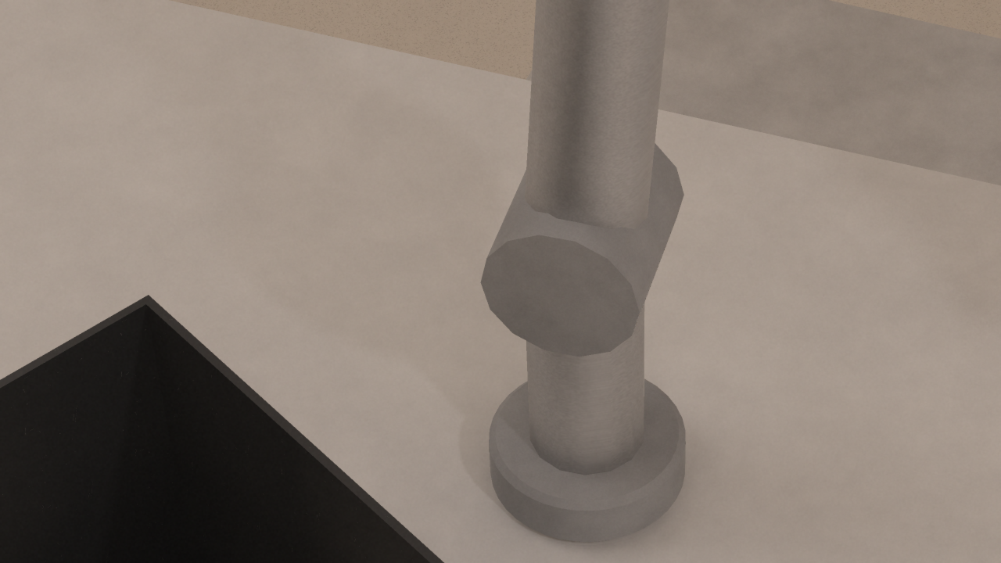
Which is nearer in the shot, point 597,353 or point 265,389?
point 597,353

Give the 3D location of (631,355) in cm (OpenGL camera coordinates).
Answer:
(7.2, -4.1, -151.2)

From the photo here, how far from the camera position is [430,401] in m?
1.658

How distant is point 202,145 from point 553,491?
41.8cm

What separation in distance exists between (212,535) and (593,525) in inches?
8.61

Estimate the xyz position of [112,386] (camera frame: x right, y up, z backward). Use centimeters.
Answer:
(-20.2, -5.5, -142.5)

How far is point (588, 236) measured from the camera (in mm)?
1423

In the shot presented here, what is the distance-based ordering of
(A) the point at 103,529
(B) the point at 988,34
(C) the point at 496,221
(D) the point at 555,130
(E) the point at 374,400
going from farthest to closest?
(B) the point at 988,34 > (C) the point at 496,221 > (E) the point at 374,400 > (A) the point at 103,529 > (D) the point at 555,130

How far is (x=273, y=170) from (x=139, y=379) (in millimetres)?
400

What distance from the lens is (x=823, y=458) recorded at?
161.5 centimetres

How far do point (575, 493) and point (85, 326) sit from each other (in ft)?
1.161

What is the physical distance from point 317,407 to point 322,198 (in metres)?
0.187

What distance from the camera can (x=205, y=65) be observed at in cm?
189.5

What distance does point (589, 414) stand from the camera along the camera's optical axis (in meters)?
1.530

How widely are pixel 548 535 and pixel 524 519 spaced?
0.66 inches

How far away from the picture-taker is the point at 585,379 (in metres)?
1.510

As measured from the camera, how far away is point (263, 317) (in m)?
1.715

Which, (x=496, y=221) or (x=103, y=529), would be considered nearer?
(x=103, y=529)

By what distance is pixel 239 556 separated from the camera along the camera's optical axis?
148.2 cm

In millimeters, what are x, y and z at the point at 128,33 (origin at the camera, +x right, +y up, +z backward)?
(-261, 174, -1923)

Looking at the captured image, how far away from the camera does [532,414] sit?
5.129 ft

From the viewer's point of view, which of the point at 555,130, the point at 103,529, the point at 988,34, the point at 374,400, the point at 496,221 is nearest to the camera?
the point at 555,130

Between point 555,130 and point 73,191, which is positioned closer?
point 555,130
